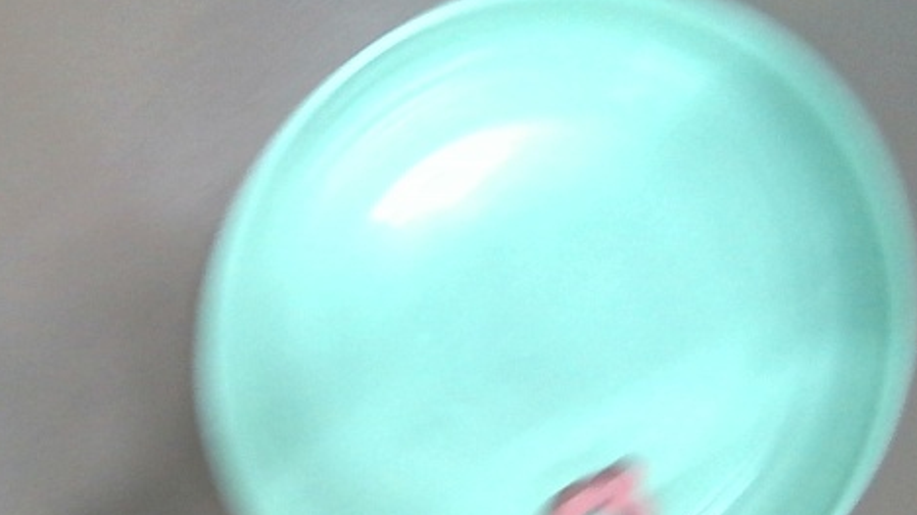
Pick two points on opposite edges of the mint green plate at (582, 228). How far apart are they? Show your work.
Actual size: about 19.7 cm
Opposite edges: (268, 146), (861, 491)
Size in pixels = sqrt((861 - 268)^2 + (491 - 146)^2) = 686 px
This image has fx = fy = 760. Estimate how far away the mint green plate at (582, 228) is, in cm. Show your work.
Distance = focal length * actual size / size in pixels = 760 * 19.7 / 686 = 21.8 cm
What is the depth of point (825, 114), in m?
0.202
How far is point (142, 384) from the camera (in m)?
0.231
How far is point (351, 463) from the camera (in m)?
0.234
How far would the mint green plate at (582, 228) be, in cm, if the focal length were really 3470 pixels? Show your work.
Distance = focal length * actual size / size in pixels = 3470 * 19.7 / 686 = 99.6 cm
